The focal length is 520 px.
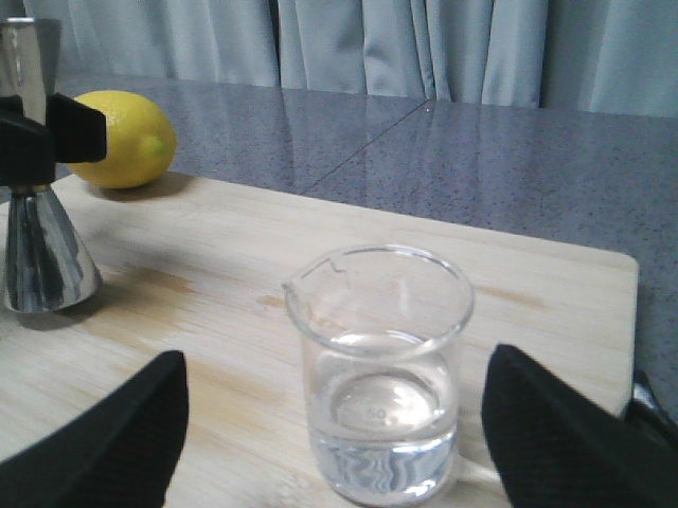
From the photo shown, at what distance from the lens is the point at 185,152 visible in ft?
1.54

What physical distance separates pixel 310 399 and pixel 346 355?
3.0cm

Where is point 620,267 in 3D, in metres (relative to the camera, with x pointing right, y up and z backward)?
(0.130, -0.011, -0.246)

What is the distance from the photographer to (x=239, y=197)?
0.34 metres

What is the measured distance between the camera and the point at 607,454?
0.07 m

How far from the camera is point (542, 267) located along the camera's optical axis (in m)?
0.25

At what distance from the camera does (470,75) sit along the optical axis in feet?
1.88

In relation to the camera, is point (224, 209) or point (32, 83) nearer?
point (32, 83)

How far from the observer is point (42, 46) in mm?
191

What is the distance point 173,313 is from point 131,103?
162 millimetres

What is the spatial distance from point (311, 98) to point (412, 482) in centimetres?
53.7

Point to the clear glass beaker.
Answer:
(380, 372)

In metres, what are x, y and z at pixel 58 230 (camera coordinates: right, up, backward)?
(-0.118, 0.005, -0.216)

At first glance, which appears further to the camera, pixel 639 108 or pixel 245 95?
pixel 245 95

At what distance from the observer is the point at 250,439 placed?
16.8 cm

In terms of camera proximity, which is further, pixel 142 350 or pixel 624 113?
pixel 624 113

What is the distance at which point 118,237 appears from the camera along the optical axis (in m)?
0.29

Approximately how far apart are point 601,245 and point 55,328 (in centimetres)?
28.4
